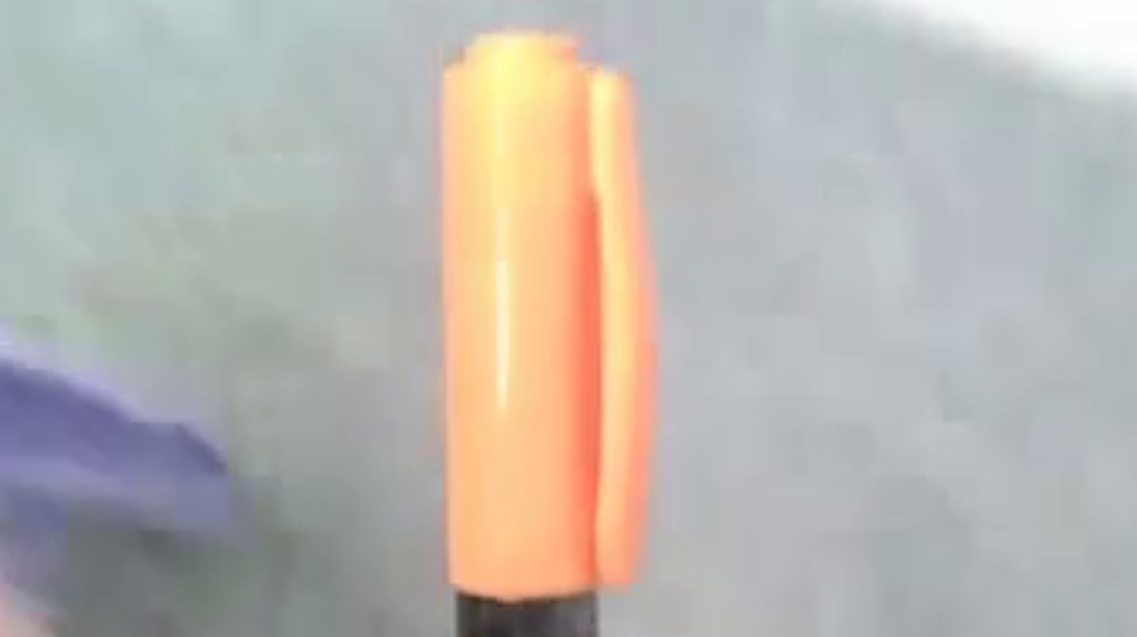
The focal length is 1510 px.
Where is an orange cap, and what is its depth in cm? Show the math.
Position in the image: (548, 303)
Endpoints: (548, 38), (548, 595)
Apparent size = 595 - 38 = 557 px
Actual size ≈ 4.2 cm
Distance from the camera = focal length × actual size / apparent size = 1510 × 4.2 / 557 = 11.4 cm
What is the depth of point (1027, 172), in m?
0.441
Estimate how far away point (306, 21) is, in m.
0.440
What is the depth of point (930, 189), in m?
0.432
